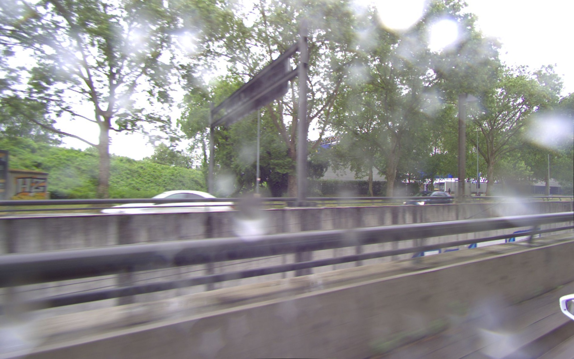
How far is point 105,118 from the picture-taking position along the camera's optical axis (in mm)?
19970

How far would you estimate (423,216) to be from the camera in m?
15.0

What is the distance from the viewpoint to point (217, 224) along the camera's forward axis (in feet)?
31.6

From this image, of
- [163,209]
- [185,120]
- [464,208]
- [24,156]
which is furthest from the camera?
[185,120]

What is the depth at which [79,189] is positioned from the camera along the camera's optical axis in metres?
27.1

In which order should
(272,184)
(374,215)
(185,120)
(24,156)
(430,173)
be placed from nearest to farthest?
(374,215) < (24,156) < (185,120) < (272,184) < (430,173)

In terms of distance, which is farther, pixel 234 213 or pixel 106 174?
pixel 106 174

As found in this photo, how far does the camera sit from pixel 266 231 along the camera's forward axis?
10.5 m

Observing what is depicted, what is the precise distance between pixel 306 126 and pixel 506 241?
16800mm

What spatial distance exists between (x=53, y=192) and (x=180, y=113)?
2243 centimetres

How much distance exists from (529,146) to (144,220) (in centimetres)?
5803

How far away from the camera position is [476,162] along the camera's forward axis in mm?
63571

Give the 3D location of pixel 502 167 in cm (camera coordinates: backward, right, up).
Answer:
(-6369, 4627, 291)

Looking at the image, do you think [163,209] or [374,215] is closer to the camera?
[163,209]

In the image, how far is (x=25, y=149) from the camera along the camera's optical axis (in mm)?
29472

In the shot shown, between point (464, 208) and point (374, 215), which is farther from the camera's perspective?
point (464, 208)

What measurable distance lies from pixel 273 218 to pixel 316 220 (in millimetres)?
1768

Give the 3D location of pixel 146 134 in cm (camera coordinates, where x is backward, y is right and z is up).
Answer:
(-2409, -1164, 374)

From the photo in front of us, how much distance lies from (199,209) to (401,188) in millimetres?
58298

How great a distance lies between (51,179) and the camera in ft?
87.3

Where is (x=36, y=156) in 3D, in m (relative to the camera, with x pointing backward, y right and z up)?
(-28.64, -24.54, 2.39)

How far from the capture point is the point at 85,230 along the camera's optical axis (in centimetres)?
778

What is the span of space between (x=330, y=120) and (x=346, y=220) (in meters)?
28.9
